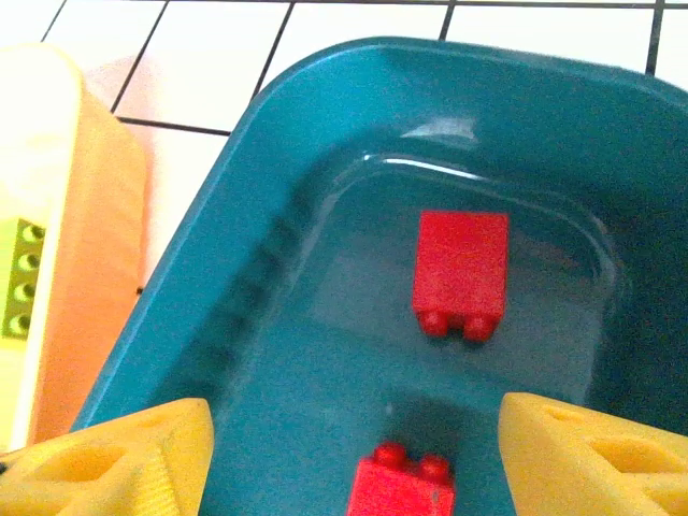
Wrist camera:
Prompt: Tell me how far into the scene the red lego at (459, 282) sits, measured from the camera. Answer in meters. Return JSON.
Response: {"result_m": 0.152}

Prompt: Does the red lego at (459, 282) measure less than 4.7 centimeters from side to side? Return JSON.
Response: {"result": true}

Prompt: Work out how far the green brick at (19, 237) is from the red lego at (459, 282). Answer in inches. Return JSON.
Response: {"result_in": 8.4}

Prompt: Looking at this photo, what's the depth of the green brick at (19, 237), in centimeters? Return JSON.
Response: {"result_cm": 21.1}

